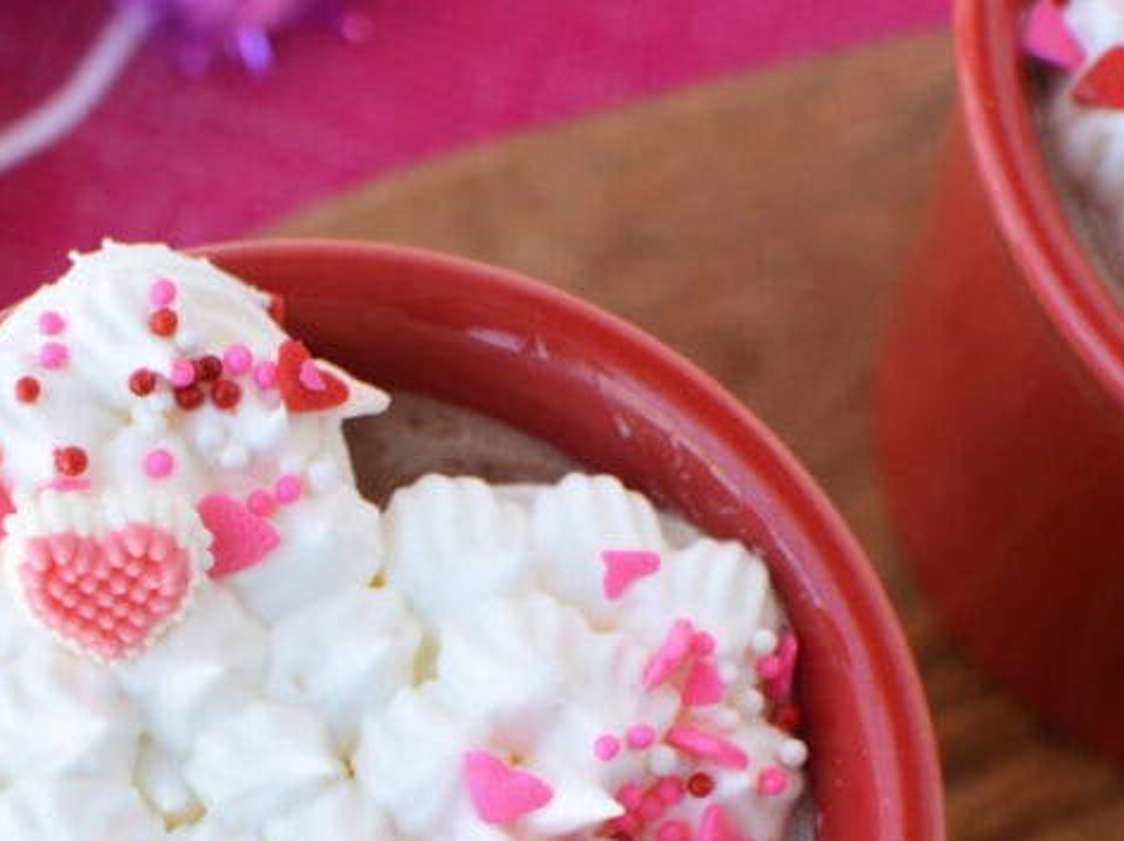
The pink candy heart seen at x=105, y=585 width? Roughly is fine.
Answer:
That'd be about 1 cm.
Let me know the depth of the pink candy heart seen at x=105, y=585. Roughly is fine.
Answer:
Roughly 22 cm.
